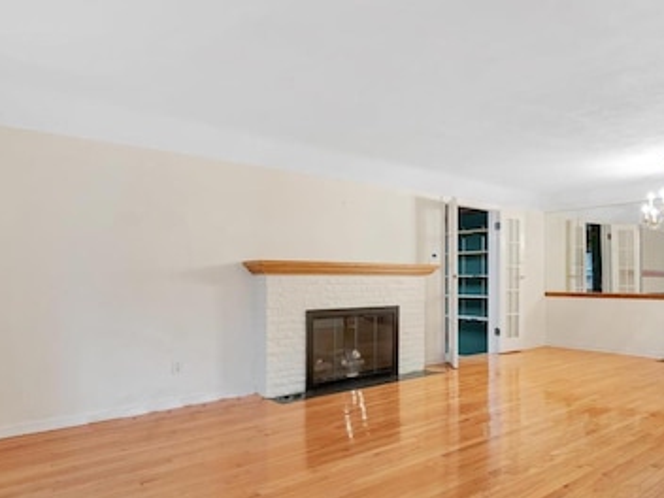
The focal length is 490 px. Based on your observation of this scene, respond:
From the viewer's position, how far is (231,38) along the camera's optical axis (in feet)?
9.94

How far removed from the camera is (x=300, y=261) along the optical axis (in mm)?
5137

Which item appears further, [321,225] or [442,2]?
[321,225]

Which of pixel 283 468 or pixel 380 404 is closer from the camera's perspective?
pixel 283 468

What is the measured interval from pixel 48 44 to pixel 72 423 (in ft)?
8.84

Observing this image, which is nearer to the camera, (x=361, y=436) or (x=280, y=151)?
(x=361, y=436)

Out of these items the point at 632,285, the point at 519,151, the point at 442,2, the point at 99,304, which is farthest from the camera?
the point at 632,285

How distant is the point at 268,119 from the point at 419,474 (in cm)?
313

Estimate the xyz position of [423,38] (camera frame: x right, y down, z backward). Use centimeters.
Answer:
(54, -119, -283)

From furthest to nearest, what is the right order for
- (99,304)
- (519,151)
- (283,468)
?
(519,151) > (99,304) > (283,468)

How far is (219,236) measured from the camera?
192 inches

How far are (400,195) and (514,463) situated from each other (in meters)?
3.89

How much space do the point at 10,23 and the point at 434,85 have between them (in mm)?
2444

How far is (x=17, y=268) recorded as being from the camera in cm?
403

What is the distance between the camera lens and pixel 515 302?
23.1 feet

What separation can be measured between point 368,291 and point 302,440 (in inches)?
90.0

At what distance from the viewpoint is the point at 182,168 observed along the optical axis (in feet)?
15.5

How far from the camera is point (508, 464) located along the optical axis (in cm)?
277

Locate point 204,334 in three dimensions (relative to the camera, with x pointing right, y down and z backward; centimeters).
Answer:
(-112, 81, -475)

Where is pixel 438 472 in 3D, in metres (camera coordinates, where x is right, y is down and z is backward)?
(0.63, 1.32, -2.74)

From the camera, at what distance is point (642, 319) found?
20.9 ft

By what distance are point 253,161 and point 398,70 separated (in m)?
2.16

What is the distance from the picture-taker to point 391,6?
2.52m
